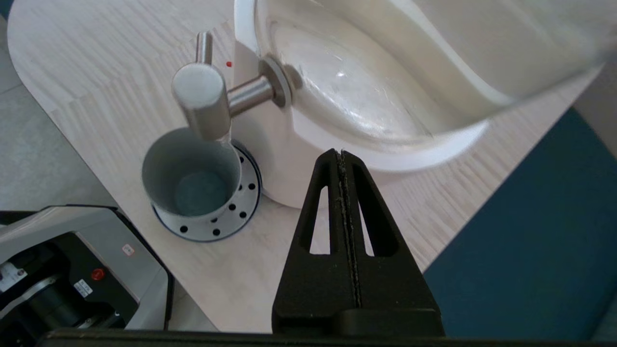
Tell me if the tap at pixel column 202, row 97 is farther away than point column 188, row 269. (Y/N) N.
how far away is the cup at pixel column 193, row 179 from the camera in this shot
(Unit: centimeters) Looks like 35.3 cm.
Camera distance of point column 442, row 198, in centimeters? About 47.8 cm from the camera.
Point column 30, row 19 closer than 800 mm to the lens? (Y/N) Y.
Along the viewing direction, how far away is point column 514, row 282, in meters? 0.794 m, roughly.
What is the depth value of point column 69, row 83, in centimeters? I'd say 36.6 cm.
